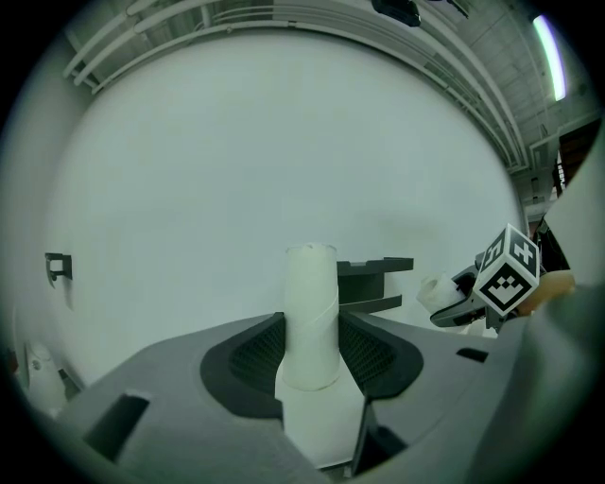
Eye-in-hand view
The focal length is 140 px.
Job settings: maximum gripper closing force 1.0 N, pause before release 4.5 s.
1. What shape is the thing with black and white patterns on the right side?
It is shaped like a cube.
2. Is the surface at (244,303) nearer to the camera than the surface at (319,289), or the other way round?
The surface at (319,289)
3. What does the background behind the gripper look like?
A plain, pale surface
4. what is distance of the surface at (412,166) to the camera
34.6 cm
5. What depth does the camera see the surface at (208,229) at?
24.7 cm
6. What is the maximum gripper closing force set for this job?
The maximum gripper closing force is set to 1.0 N.
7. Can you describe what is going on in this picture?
A gripper with dark ribbed fingers holds a white cylinder upright in front of a large plain pale surface. On the right, a patterned cube and another dark gripping device can be seen near a smaller white object. Pipes or rails and a bright light show along the top.
8. Say which is more distant from the camera: the surface at (372,291) or the spot at (311,298).
The surface at (372,291)
